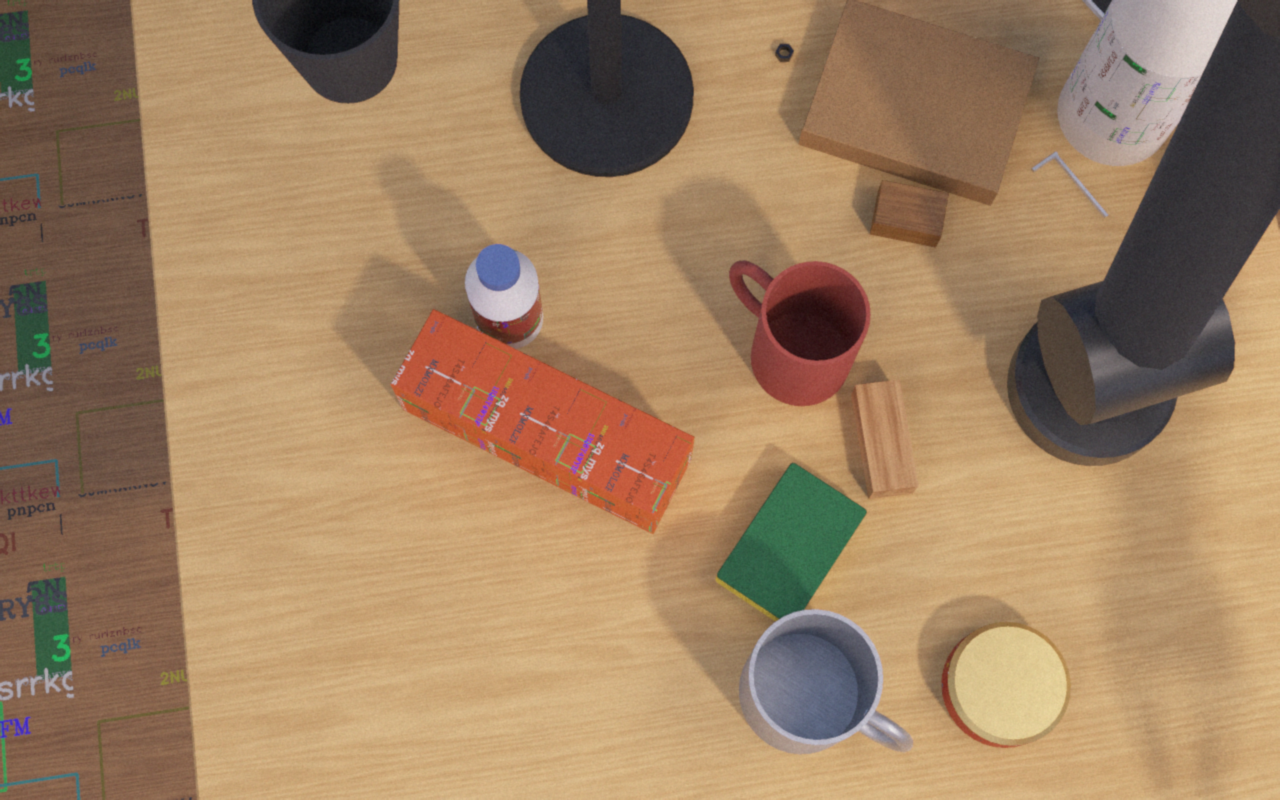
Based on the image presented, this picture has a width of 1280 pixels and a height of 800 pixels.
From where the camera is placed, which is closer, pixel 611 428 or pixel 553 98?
pixel 611 428

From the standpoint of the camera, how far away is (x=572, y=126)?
1.303 m

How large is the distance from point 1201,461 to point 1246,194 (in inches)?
15.76

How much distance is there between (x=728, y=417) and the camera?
1259 millimetres

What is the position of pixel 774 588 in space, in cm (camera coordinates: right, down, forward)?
(9.5, 13.3, 120.1)

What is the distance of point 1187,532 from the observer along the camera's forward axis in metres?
1.239

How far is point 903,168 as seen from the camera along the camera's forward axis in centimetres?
129.2

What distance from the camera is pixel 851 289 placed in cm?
118.4

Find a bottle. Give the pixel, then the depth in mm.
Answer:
(505, 295), 1179 mm

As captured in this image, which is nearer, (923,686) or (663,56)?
(923,686)

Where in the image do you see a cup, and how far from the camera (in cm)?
(335, 36), 104.9 cm

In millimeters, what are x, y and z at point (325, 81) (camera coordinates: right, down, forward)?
(-184, -187, 998)

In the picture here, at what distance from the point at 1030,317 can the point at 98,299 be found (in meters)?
1.292

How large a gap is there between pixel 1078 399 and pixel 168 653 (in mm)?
1260

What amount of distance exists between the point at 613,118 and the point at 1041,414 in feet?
1.283

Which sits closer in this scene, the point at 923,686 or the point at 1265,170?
the point at 1265,170

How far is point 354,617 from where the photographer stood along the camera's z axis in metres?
1.219

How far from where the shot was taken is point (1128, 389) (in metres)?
1.109

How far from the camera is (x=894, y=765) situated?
3.919ft
